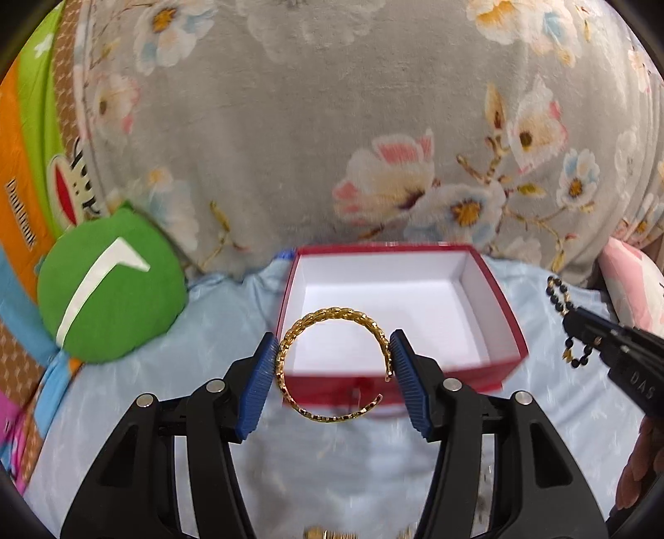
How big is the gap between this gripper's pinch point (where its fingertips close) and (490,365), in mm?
226

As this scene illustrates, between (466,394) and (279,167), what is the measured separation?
1.337ft

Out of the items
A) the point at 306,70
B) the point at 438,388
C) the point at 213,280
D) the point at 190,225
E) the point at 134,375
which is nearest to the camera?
the point at 438,388

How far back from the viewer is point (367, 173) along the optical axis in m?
0.400

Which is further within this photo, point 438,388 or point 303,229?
point 303,229

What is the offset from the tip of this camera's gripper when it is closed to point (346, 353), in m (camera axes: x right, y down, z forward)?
(0.022, 0.094, 0.244)

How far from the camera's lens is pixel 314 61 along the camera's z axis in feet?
0.892

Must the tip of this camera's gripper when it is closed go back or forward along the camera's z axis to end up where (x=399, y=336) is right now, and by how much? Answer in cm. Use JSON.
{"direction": "back", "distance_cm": 2.3}

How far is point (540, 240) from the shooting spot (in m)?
0.463

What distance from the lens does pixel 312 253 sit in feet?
1.487

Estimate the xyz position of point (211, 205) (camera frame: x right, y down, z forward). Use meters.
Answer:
(-0.224, -0.117, 0.427)

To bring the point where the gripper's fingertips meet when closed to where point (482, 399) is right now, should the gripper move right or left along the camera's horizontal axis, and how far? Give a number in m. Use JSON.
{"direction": "right", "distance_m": 0.051}

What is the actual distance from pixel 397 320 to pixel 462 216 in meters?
0.238

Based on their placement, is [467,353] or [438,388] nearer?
[438,388]

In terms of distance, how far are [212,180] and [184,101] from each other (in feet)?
0.502

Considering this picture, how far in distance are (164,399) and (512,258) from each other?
0.765 m

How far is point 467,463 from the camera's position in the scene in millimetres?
40

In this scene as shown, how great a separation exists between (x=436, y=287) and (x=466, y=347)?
142 millimetres

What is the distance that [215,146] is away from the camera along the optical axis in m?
0.353

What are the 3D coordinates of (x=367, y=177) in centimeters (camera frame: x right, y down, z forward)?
(5.9, -15.2, 40.5)

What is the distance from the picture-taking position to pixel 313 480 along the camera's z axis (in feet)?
0.711

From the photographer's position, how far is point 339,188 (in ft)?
1.383

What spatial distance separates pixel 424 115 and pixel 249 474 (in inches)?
21.43

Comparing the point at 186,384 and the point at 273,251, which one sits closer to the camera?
the point at 186,384

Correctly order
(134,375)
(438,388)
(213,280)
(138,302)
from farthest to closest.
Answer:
(213,280) > (138,302) > (134,375) > (438,388)

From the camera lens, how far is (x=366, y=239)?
49.8cm

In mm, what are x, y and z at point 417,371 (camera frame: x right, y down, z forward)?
(30, 36, 82)
